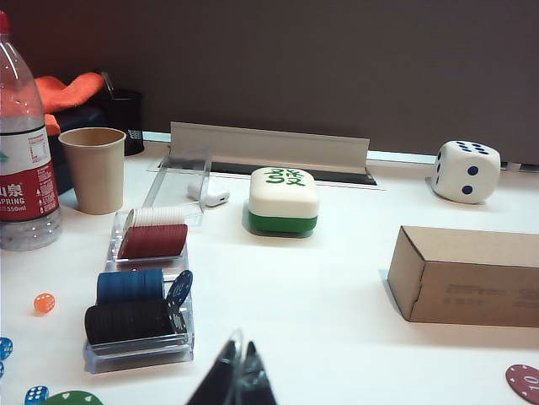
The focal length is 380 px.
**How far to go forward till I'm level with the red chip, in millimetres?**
133 mm in the pointing direction.

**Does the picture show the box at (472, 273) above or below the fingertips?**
The box at (472, 273) appears above the fingertips in the picture.

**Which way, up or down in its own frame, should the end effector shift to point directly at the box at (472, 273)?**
It's down in the gripper's frame.

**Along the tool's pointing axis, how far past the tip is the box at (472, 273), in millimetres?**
I'd say 203 mm.

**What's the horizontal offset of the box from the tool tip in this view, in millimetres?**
179 mm to the right, approximately.

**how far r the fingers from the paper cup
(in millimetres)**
Close to 419 mm.

